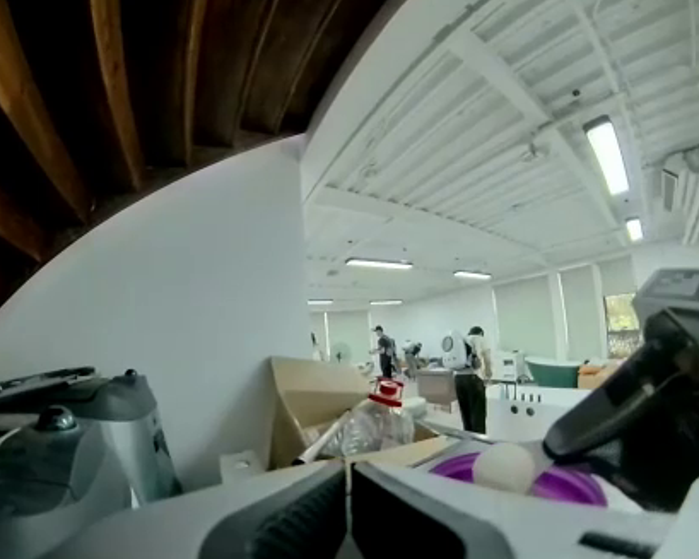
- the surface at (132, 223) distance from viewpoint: 1.02 meters.
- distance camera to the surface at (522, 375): 4.68 meters.
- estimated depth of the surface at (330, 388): 1.22 meters.
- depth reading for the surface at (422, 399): 4.07 meters.
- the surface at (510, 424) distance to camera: 2.33 meters.
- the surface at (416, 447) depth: 0.69 meters.
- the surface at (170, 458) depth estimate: 0.69 meters.
